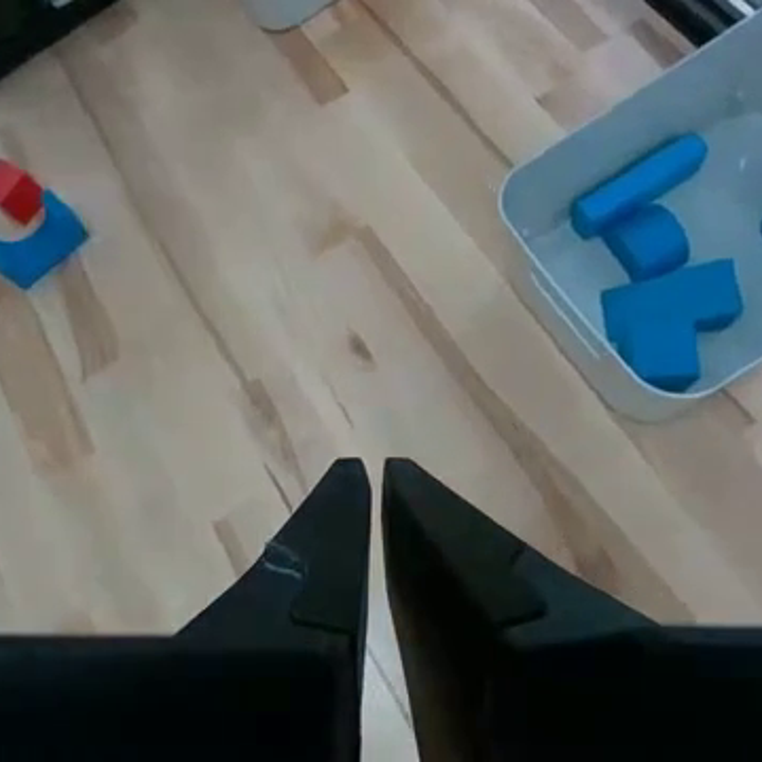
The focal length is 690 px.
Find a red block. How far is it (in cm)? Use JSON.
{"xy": [7, 187], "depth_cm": 47.1}
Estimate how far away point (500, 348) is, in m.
0.392
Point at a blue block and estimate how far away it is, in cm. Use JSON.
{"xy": [669, 166], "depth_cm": 37.1}
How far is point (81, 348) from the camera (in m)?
0.454
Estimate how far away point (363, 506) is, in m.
0.087
